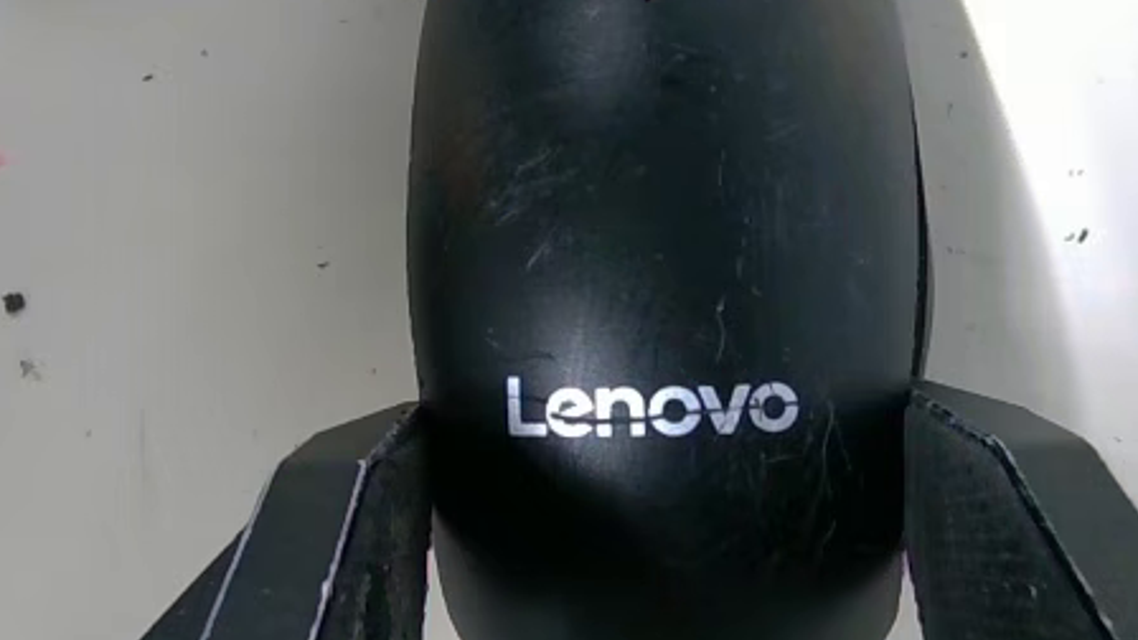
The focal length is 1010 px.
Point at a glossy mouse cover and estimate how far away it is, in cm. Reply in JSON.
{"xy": [669, 227], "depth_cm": 8.8}
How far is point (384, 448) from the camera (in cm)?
8.3
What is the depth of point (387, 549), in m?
0.079
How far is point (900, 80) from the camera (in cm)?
10.6
